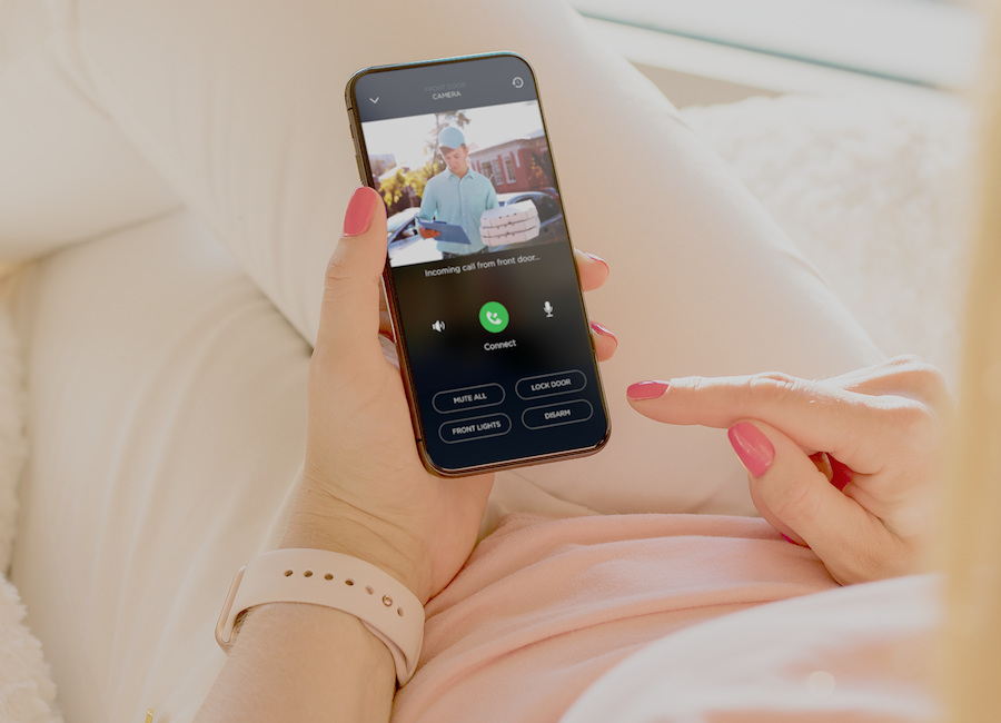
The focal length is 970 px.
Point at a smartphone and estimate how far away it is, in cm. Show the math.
Pixel: (478, 263)
Edges: (432, 62), (525, 463)
Size in pixels = sqrt((525 - 432)^2 + (463 - 62)^2) = 412 px
Real size ≈ 14.6 cm
Distance = focal length * real size / size in pixels = 970 * 14.6 / 412 = 34.4 cm
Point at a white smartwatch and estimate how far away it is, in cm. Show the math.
Pixel: (331, 592)
Edges: (236, 574), (423, 621)
Size in pixels = sqrt((423 - 236)^2 + (621 - 574)^2) = 193 px
Real size ≈ 6.2 cm
Distance = focal length * real size / size in pixels = 970 * 6.2 / 193 = 31.2 cm
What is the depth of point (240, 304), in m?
0.429
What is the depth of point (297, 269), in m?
0.380
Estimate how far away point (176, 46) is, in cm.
36.7
